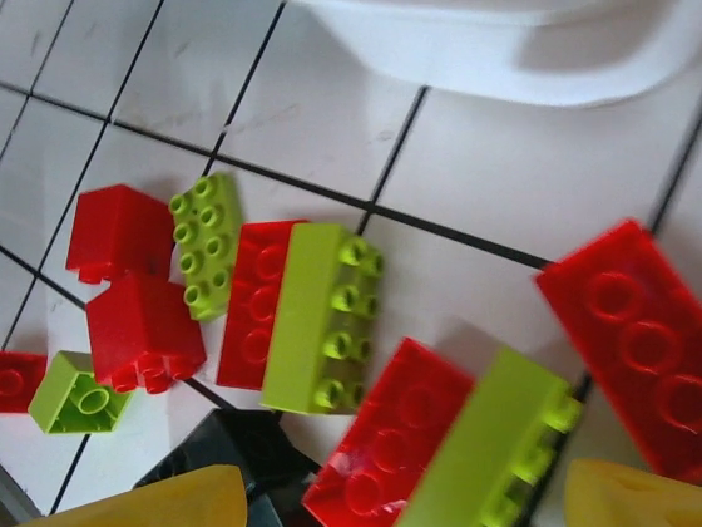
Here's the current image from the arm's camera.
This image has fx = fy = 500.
Which one, the lime green studded brick at (208, 220) or the lime green lego at (329, 306), is not the rightmost of the two? Format: JSON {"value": "the lime green studded brick"}
Working leftmost-first in the camera view, which should be grasped before the other, the lime green lego at (329, 306) or the lime green studded brick at (208, 220)? Format: JSON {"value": "the lime green studded brick"}
If the wrist turned the camera away from the white tub at (554, 53), would it be turning left or right? Format: JSON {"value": "left"}
